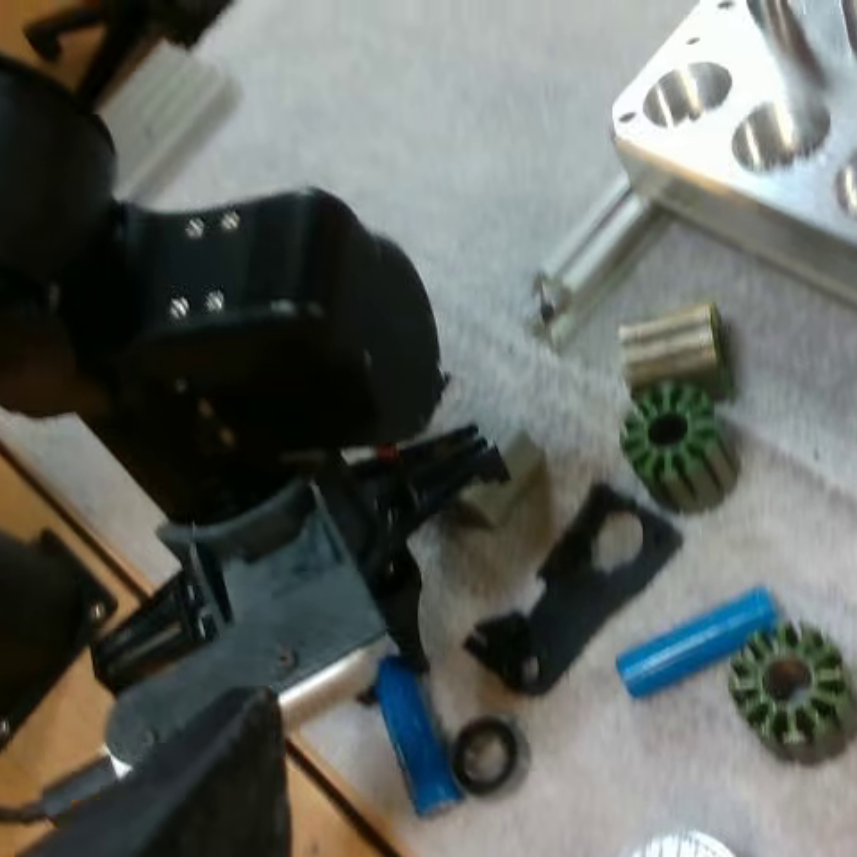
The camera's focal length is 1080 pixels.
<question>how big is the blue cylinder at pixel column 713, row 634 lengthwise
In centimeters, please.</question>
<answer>6.3 centimeters</answer>
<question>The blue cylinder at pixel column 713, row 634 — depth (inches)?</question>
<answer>15.7 inches</answer>
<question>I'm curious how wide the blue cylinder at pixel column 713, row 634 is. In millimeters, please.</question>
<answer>17 millimeters</answer>
